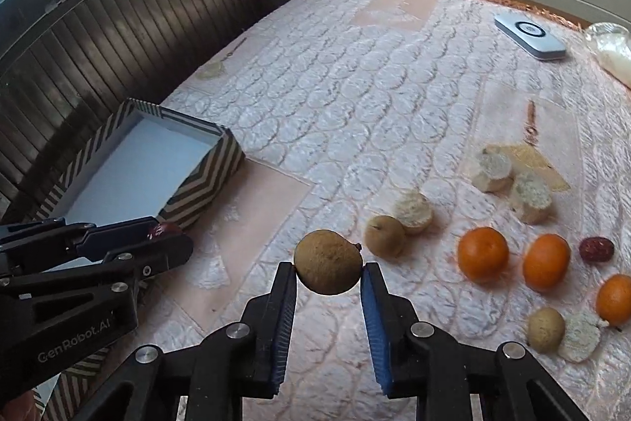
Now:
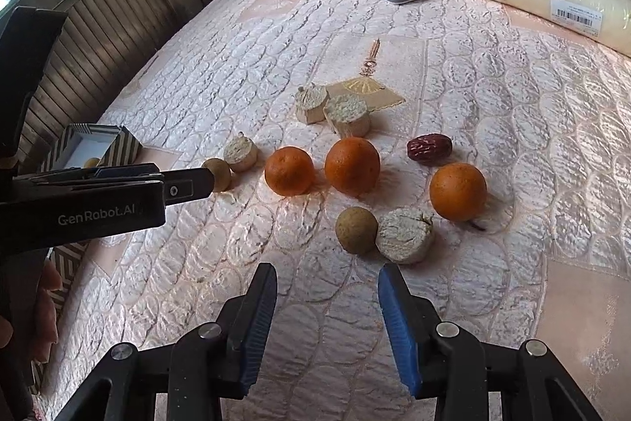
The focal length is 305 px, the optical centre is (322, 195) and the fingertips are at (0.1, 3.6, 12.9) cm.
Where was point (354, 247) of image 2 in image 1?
[545, 348]
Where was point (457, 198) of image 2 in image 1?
[624, 310]
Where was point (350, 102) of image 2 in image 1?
[536, 183]
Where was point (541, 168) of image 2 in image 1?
out of view
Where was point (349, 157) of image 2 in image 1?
[555, 259]
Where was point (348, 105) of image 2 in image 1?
[536, 187]
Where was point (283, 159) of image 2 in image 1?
[489, 246]
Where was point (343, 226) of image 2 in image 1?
[545, 330]
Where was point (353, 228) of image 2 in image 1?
[553, 333]
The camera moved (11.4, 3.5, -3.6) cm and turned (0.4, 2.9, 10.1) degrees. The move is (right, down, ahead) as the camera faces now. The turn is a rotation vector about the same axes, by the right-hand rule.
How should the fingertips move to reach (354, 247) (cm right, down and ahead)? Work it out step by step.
Match in image 1: (545, 348)
Lens distortion: too large to triangulate
Depth by eye ≈ 16.0 cm
Right of the camera = (x − centre x) × depth ÷ focal length = (354 − 322) × 16.0 ÷ 305 = 1.7 cm
Down from the camera = (y − centre y) × depth ÷ focal length = (247 − 195) × 16.0 ÷ 305 = 2.7 cm
From the fingertips = (right, down, depth) − fingertips = (1.7, 2.7, 16.0) − (0.1, 3.6, 12.9) = (1.6, -0.9, 3.1) cm
If I closed now, would that point be between the fingertips? no
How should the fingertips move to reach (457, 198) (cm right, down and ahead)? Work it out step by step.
Match in image 1: (624, 310)
Lens distortion: too large to triangulate
Depth by eye ≈ 14.4 cm
Right of the camera ≈ 6.9 cm
Down from the camera ≈ 0.2 cm
From the fingertips = (right, down, depth) − fingertips = (6.9, 0.2, 14.4) − (0.1, 3.6, 12.9) = (6.8, -3.4, 1.5) cm
If I closed now, would that point be between the fingertips? no
